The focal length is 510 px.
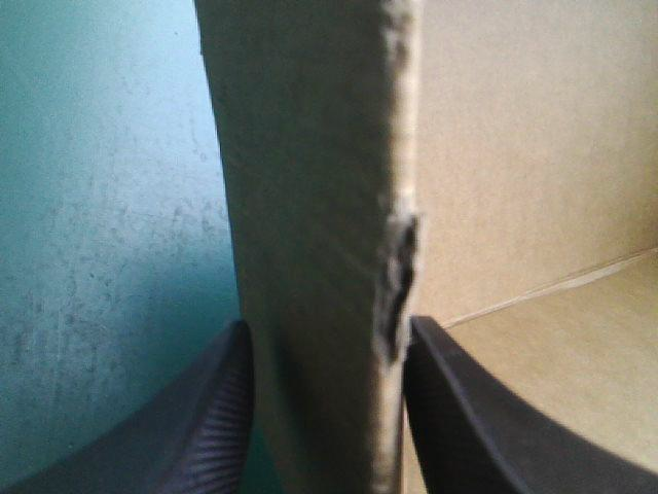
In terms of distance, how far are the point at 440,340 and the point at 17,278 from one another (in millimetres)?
275

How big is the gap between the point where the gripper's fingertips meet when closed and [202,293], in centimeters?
22.7

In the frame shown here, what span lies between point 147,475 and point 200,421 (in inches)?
0.61

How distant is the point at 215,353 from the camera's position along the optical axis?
98 mm

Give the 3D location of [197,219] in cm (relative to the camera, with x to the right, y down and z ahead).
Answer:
(-8.6, -0.1, 34.5)

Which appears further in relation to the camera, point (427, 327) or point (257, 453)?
point (257, 453)

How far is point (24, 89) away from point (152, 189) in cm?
10.0

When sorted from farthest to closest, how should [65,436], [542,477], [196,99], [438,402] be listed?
[196,99]
[65,436]
[438,402]
[542,477]

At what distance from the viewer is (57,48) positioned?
342mm

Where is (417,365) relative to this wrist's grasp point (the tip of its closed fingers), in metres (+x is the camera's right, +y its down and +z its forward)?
(0.017, -0.002, -0.016)

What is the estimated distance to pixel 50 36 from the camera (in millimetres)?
344

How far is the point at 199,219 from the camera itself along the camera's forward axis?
1.133ft

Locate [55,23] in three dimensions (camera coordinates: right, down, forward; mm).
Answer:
(-182, -134, 347)

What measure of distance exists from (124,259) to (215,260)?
0.183 ft

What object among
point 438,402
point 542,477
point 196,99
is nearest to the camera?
point 542,477

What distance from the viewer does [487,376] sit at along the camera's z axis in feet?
0.293

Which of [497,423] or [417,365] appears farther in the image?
[417,365]

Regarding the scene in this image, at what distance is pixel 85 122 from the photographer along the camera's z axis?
335 millimetres

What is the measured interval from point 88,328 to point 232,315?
0.085m

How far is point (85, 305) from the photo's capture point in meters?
0.303

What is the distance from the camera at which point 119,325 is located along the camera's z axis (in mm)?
306

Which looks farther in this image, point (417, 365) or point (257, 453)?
point (257, 453)

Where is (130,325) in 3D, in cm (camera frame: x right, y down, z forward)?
(-11.8, 6.3, 30.9)

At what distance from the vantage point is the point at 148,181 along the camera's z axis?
33.9cm

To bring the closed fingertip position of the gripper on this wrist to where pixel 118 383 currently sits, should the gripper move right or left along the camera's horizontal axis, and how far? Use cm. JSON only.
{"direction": "left", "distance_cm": 12.1}

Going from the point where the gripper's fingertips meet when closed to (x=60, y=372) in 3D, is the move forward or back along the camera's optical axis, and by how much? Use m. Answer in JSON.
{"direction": "forward", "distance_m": 0.168}

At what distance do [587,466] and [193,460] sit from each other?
5.1 cm
